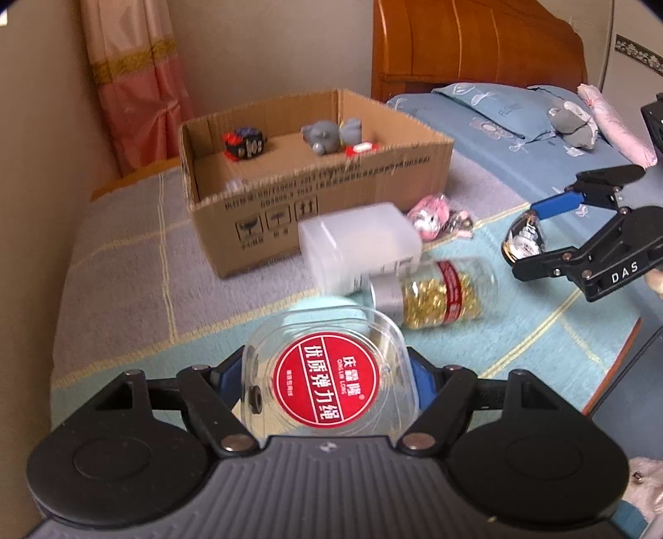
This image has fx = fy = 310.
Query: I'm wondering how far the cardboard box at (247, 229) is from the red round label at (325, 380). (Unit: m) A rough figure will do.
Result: Best guess: 0.15 meters.
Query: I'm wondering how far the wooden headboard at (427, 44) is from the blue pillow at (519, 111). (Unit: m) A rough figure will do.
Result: Best guess: 0.42 meters.
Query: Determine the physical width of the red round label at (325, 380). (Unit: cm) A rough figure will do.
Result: Looks like 4 centimeters.
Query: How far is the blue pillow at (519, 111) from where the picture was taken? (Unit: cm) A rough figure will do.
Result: 77 centimeters or so.
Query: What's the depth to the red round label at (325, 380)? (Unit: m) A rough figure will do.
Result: Depth: 0.11 meters.
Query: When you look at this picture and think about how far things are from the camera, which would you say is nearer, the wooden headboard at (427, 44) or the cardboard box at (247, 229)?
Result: The cardboard box is in front.
